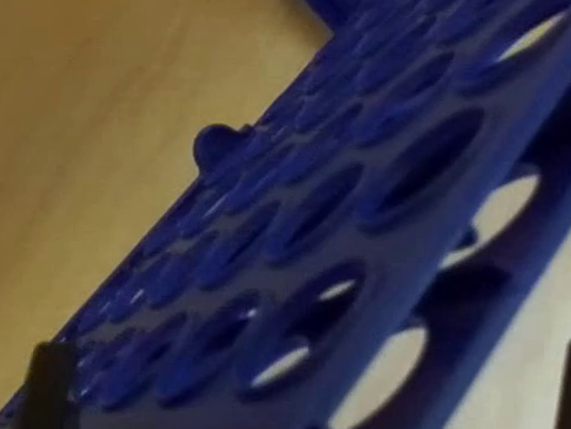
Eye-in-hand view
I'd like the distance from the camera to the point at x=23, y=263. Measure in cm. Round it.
~33 centimetres
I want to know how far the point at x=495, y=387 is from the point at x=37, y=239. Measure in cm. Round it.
~24 centimetres
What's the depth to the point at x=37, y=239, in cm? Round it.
~33 centimetres
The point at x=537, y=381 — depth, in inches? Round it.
~18 inches
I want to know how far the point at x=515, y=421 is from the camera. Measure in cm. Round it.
~45 centimetres
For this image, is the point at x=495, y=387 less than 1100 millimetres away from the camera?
yes
